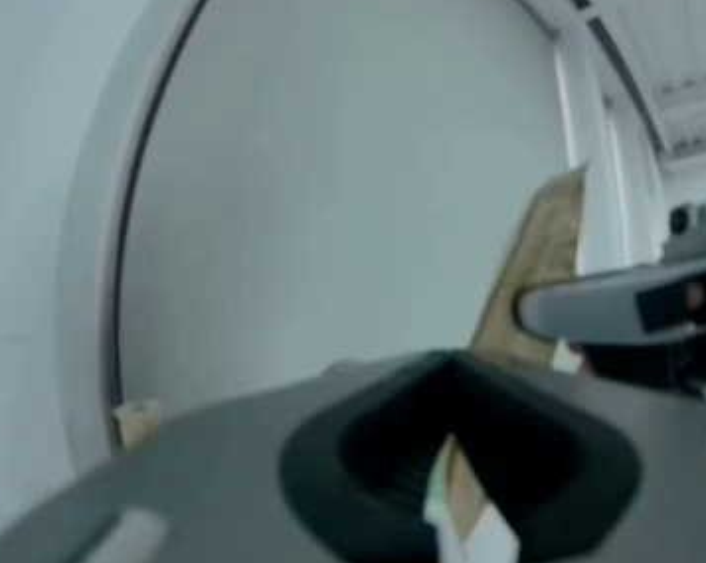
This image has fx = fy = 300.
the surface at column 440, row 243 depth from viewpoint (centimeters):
67.1
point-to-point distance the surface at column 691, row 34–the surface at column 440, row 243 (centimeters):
270.8
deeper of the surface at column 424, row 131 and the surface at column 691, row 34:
surface at column 691, row 34
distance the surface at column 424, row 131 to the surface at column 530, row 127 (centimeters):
61.7
